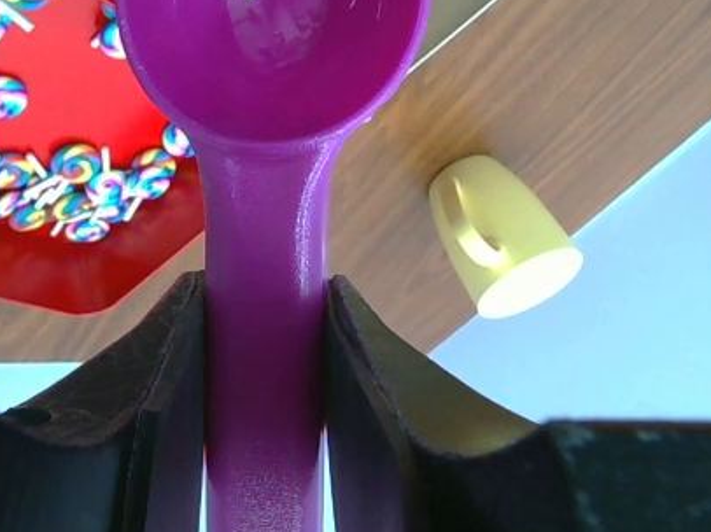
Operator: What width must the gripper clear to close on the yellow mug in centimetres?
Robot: 7.5
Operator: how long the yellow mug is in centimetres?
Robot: 11.8
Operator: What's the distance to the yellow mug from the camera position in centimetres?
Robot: 45.8
